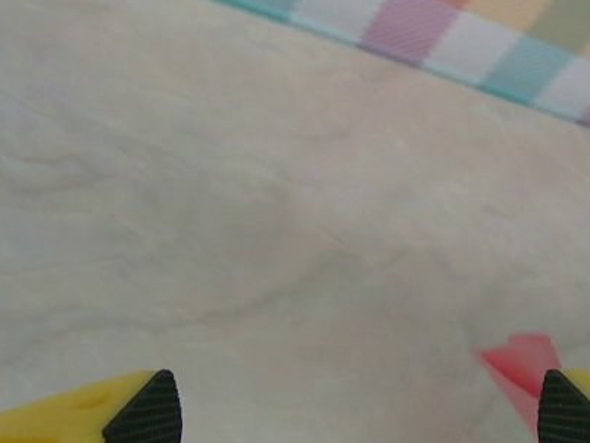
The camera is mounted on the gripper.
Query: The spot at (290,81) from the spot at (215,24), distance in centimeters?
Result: 9.5 cm
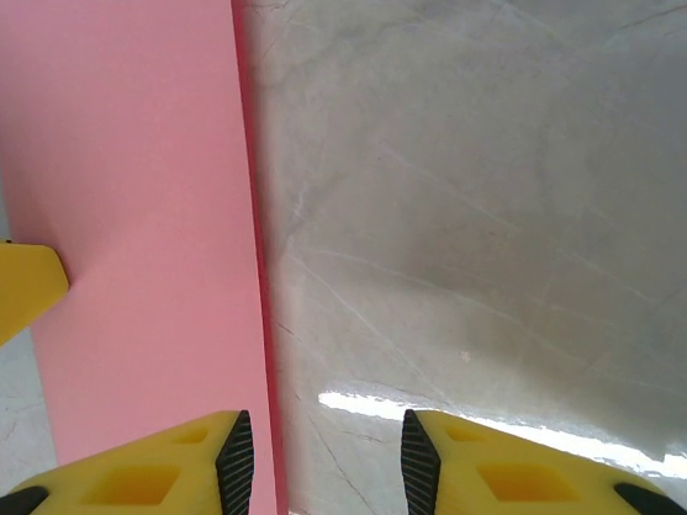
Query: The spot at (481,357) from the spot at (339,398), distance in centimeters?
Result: 4.1 cm
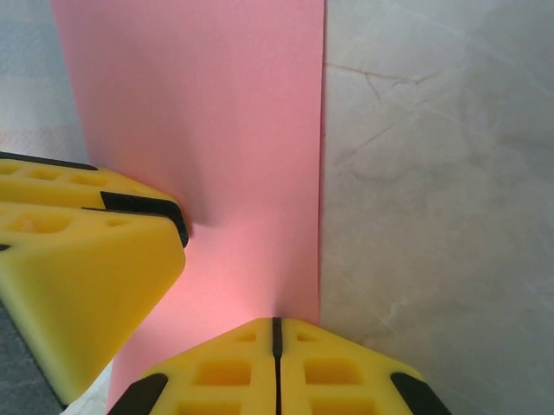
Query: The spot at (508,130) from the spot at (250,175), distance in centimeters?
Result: 5.2 cm
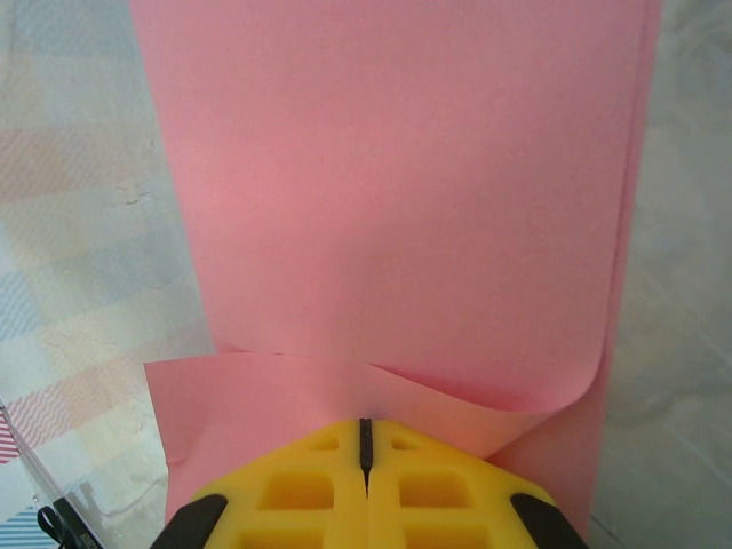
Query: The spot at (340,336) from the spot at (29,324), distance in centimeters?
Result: 29.5 cm
